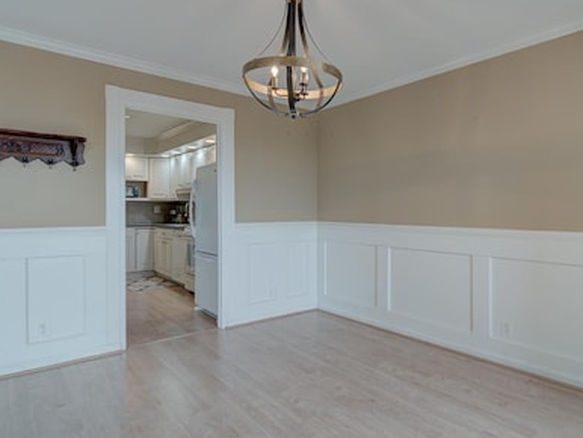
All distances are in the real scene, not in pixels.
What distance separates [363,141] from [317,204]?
1.11 meters

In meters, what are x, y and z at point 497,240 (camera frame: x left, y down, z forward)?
(-1.74, 0.19, 3.04)

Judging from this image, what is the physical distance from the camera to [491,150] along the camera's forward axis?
121 inches

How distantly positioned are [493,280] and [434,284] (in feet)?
2.06

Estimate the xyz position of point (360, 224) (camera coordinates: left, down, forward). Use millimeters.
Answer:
(-827, 58, 4470)

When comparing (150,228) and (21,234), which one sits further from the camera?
(150,228)

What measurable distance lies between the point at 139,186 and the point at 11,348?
551 cm

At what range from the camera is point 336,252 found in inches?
190

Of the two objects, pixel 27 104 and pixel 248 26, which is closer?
pixel 248 26

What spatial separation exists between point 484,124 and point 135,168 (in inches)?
279

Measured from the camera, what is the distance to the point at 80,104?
12.2 feet

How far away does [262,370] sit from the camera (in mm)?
3264

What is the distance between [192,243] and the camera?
6.24m

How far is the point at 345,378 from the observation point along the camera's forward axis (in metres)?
3.03

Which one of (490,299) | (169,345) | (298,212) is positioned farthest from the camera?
(298,212)

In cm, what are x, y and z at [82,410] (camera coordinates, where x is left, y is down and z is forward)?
(130, 122, 283)

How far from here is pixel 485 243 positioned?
314cm

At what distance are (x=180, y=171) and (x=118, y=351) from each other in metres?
4.60

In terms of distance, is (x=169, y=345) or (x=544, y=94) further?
(x=169, y=345)

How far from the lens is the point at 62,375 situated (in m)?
3.44

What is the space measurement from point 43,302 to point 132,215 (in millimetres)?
5061

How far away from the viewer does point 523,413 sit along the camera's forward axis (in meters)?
2.33

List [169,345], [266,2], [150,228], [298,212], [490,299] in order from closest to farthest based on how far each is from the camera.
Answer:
1. [266,2]
2. [490,299]
3. [169,345]
4. [298,212]
5. [150,228]
